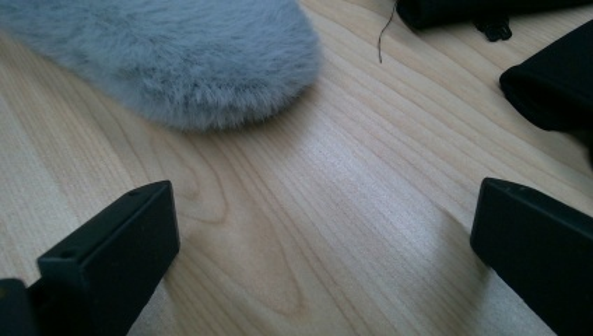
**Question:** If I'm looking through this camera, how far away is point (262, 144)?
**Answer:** I'd say 4.4 in.

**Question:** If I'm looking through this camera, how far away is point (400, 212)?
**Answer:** I'd say 3.9 in.

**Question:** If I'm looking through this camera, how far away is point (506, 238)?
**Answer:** I'd say 2.9 in.

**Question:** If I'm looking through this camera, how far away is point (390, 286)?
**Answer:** I'd say 3.5 in.

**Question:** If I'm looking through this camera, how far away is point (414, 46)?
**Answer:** I'd say 5.3 in.

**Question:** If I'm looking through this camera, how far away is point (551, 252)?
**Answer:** I'd say 2.4 in.

